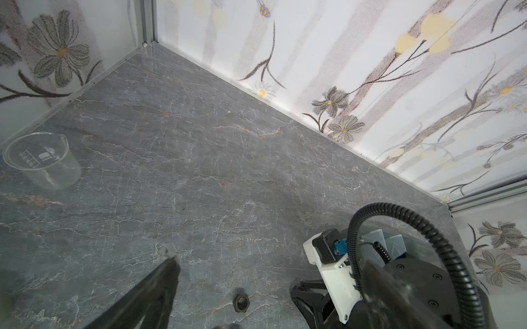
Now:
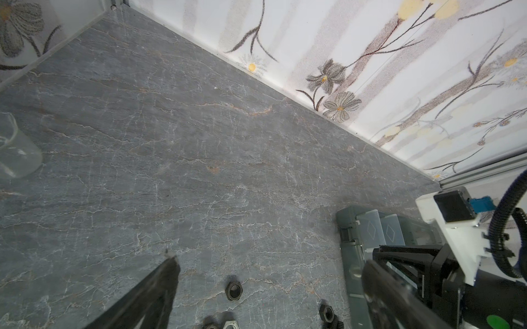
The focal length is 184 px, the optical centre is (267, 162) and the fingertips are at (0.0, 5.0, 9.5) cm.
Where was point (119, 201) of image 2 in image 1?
[142, 212]
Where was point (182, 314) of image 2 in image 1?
[192, 322]
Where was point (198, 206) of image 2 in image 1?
[210, 219]
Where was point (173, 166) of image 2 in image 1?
[189, 182]
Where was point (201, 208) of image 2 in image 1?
[213, 222]
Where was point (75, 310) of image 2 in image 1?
[99, 311]
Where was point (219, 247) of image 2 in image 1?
[228, 260]
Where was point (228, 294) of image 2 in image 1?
[236, 306]
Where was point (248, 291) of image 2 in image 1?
[254, 305]
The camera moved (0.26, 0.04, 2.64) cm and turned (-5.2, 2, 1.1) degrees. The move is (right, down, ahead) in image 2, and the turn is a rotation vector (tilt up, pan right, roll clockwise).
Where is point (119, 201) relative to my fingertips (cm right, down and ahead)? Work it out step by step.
In image 1: (142, 212)
Lens distortion: small
Corrected for the turn = (142, 212) rotated by (5.2, -2, -1.1) degrees = (136, 198)
Disparity in x = 136 - 119 = 17 px
Pixels from centre = 136 - 267 = -131 px
Depth = (focal length * move right - pixels from centre * move ahead) / disparity = (184 * 0.26 - (-131) * 2.64) / 17 = (47.84 - (-345.84)) / 17 = 393.68 / 17 = 23.2 cm
Right of the camera: about -18.7 cm
Down from the camera: about 4.5 cm
Offset = (right, down, depth) - fingertips = (-18.7, 4.5, 23.2) - (0.0, 5.0, 9.5) = (-18.7, -0.5, 13.7) cm
Between the fingers? no
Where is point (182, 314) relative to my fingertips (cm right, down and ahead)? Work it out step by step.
In image 1: (192, 322)
Lens distortion: small
Corrected for the turn = (192, 322) rotated by (5.2, -2, -1.1) degrees = (193, 298)
Disparity in y = 298 - 314 = -16 px
Pixels from centre = 298 - 162 = 136 px
Depth = (focal length * move down - pixels from centre * move ahead) / disparity = (184 * 0.04 - 136 * 2.64) / (-16) = (7.36 - 359.04) / (-16) = -351.68 / (-16) = 22.0 cm
Right of the camera: about -10.3 cm
Down from the camera: about 17.0 cm
Offset = (right, down, depth) - fingertips = (-10.3, 17.0, 22.0) - (0.0, 5.0, 9.5) = (-10.3, 12.0, 12.5) cm
Between the fingers? no
